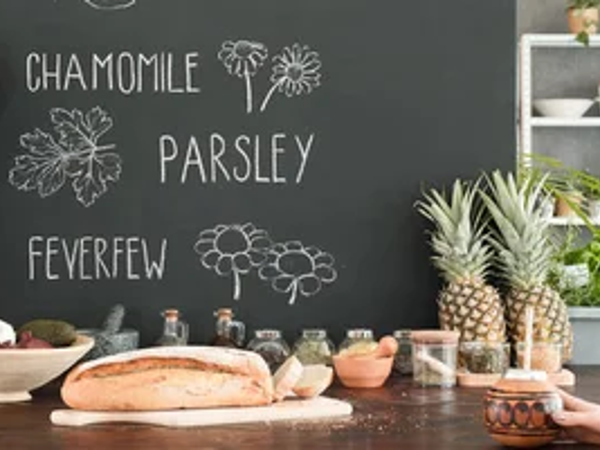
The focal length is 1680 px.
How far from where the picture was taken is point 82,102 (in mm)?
4062

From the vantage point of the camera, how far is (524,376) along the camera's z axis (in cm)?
290

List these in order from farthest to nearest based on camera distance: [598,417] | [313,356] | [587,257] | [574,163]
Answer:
1. [574,163]
2. [587,257]
3. [313,356]
4. [598,417]

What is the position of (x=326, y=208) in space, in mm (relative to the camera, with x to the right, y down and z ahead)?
(66, -41, 4106)

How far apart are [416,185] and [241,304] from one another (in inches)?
20.4

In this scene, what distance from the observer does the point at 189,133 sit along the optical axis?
4.08 meters

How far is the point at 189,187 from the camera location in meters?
4.09

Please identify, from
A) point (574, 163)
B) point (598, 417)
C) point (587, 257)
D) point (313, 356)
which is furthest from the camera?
point (574, 163)

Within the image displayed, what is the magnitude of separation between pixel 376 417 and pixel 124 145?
1133 millimetres

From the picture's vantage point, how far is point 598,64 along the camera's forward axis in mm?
8772

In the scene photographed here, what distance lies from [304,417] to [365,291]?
2.95 feet

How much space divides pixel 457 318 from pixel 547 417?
3.46 ft

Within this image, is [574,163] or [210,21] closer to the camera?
[210,21]

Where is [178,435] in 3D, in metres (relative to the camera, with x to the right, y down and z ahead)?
(-0.22, 0.38, 3.07)

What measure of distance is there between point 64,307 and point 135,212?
289 mm

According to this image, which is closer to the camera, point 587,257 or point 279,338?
point 279,338

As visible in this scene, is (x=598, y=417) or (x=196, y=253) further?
(x=196, y=253)

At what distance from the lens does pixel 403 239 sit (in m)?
4.12

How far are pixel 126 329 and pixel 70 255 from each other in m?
0.23

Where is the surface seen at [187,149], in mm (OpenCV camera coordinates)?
(-273, -183, 4080)

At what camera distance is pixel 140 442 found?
2984 millimetres

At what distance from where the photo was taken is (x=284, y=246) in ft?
13.5

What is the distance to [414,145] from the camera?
162 inches
